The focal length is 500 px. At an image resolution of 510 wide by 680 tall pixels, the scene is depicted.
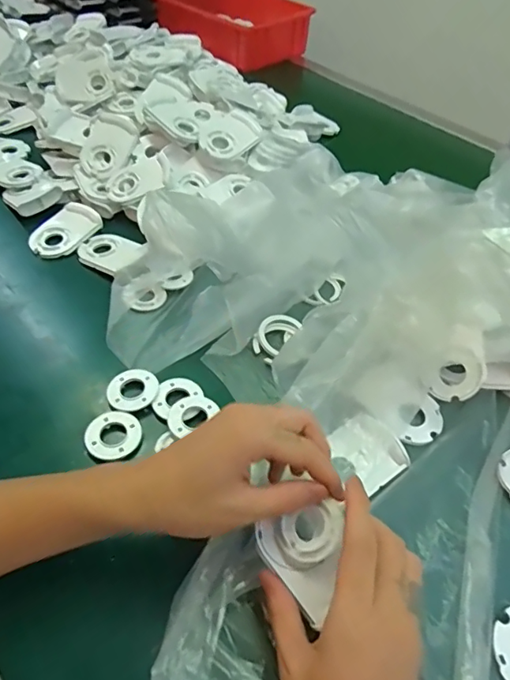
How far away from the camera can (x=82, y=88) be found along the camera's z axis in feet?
2.375

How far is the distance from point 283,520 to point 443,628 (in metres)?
0.133

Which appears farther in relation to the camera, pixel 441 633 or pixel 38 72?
pixel 38 72

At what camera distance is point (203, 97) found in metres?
0.714

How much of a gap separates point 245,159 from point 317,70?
620mm

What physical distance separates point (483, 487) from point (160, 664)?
0.900 feet

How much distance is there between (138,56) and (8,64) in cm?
21.1

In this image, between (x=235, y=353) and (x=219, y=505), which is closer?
(x=219, y=505)

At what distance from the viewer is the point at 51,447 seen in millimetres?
399

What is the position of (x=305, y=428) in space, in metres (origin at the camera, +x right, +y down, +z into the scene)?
(0.034, 0.058, 0.331)

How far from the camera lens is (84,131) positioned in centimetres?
65.9

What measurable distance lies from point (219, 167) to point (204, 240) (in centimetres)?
23.2

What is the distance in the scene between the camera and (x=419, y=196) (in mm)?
555

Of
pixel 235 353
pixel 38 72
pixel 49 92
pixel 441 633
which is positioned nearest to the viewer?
pixel 441 633

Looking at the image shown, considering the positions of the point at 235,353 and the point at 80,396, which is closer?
the point at 80,396

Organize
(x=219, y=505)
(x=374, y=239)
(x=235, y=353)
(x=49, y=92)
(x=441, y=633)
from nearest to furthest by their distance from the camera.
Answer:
(x=219, y=505) → (x=441, y=633) → (x=235, y=353) → (x=374, y=239) → (x=49, y=92)

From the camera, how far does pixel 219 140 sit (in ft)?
2.072

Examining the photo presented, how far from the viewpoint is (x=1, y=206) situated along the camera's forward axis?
619 millimetres

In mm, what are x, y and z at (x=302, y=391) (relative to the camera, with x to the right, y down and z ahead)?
(39, 42, 409)

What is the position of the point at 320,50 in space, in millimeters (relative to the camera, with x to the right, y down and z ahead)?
(226, -992, 1702)

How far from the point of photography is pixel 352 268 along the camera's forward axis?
53.1 cm

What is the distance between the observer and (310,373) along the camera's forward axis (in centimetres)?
42.1

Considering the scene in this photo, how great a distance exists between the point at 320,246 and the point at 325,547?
1.015 ft
